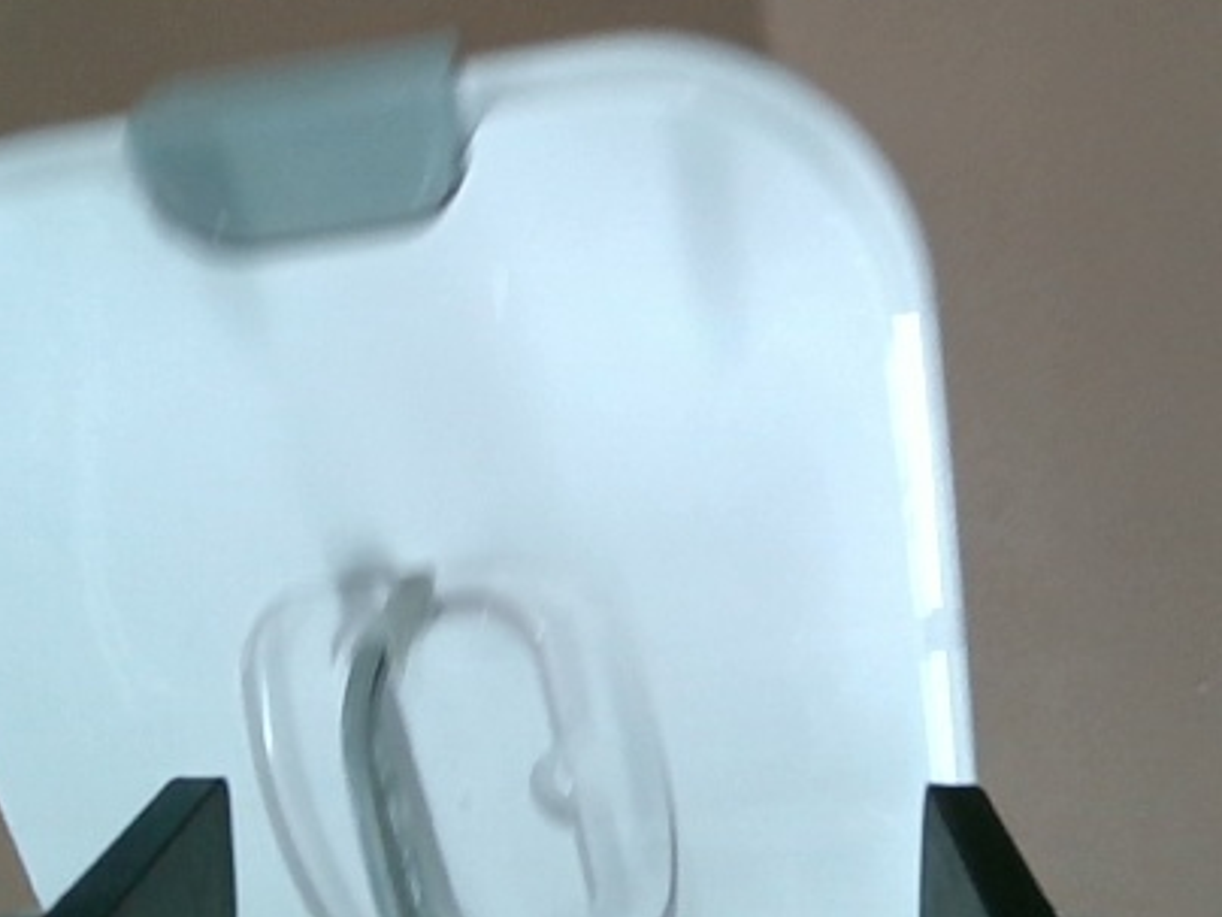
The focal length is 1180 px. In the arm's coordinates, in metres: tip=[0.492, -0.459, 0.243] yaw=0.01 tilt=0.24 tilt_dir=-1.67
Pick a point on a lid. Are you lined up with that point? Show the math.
Lid: pixel (482, 509)
Going straight down, the gripper lands at: (613, 546)
Error right in the picture ≈ -0.028 m
Error up in the picture ≈ 0.008 m
Picture right, in the arm's axes = (cos(yaw), sin(yaw)) = (cos(0.01), sin(0.01)) = (1.000, 0.010)
Picture up, in the arm's axes = (-sin(yaw), cos(yaw)) = (-0.010, 1.000)
Move = error right · picture right + error up · picture up = -0.028 · (1.000, 0.010) + 0.008 · (-0.010, 1.000) = (-0.028, 0.008) m
New position = tip + move = (0.492, -0.459) + (-0.028, 0.008) = (0.464, -0.451) m
Distance to move = √((-0.028)² + 0.008²) = 0.029 m
Lined up (within 0.02 m)? 0.029 ≥ 0.02, so no
